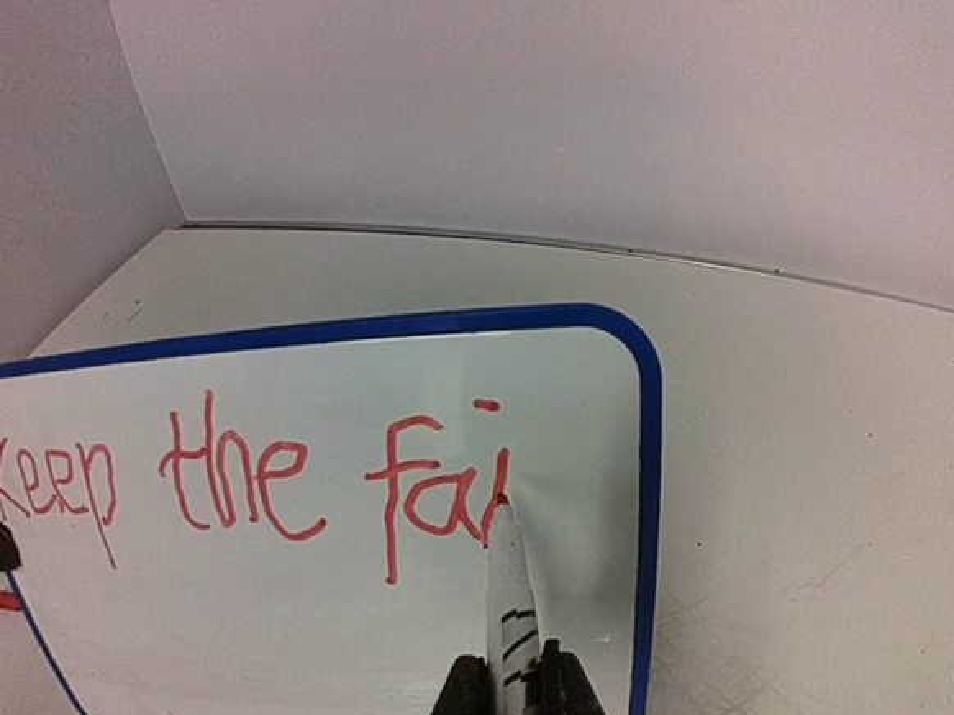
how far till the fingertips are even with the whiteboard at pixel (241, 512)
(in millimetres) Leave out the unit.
72

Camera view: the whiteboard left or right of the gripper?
left

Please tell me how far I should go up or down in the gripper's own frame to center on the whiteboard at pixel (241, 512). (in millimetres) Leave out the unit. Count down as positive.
20

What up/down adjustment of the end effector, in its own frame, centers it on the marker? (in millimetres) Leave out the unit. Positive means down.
-10

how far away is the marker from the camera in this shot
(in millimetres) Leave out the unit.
89

